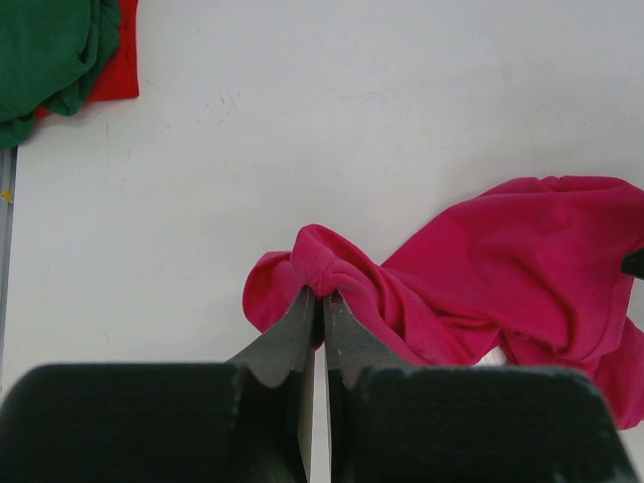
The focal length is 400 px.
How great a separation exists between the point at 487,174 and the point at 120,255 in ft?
1.330

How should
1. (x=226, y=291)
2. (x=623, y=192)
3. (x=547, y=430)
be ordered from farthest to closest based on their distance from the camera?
1. (x=226, y=291)
2. (x=623, y=192)
3. (x=547, y=430)

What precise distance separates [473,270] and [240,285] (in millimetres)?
226

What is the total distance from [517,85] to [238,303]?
0.388 metres

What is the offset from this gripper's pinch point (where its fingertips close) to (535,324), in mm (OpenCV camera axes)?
(163, 41, 150)

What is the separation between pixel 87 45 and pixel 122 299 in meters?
0.276

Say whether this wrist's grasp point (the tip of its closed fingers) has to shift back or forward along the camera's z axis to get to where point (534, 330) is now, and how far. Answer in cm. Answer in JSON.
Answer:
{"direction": "forward", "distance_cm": 15.0}

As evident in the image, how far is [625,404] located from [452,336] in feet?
0.490

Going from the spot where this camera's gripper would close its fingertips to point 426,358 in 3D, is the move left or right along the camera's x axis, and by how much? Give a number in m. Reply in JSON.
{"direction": "right", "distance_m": 0.071}

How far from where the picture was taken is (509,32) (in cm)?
45.7

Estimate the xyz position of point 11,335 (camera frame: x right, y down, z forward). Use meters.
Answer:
(-0.336, 0.094, 0.419)

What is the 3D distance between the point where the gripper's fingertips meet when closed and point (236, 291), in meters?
0.273

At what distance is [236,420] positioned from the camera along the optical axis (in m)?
0.032

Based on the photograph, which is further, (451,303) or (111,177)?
(111,177)

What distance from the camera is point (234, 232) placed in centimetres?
42.4

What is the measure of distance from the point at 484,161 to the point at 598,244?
15.8cm

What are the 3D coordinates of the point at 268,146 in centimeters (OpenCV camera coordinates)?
(-6.4, -11.5, 44.8)

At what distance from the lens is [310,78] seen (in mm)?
467

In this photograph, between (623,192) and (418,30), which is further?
(418,30)

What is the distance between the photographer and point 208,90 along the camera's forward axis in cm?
47.8

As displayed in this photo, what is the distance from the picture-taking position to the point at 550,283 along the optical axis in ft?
0.969

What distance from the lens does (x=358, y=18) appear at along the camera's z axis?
48.3 cm

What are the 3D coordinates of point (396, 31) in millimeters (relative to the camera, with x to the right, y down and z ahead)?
(88, -260, 472)

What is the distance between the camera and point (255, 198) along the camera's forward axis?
0.433m

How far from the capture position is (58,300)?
16.70 inches

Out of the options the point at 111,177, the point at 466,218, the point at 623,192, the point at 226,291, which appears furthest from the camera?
the point at 111,177

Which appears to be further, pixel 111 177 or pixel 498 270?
pixel 111 177
